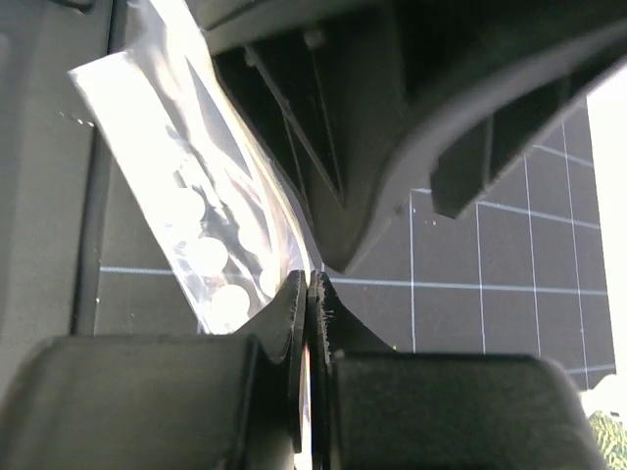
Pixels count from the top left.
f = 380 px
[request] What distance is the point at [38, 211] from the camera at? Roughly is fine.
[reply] About 249 mm
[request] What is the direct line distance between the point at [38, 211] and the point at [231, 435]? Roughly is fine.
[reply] About 280 mm
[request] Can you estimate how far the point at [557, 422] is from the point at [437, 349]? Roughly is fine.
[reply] About 402 mm
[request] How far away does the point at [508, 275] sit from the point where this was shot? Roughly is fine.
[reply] About 477 mm
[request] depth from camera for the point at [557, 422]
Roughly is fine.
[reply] About 32 mm
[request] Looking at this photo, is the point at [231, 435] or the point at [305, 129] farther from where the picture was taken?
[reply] The point at [305, 129]
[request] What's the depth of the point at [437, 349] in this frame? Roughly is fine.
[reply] About 404 mm
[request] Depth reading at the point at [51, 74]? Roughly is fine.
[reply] About 263 mm
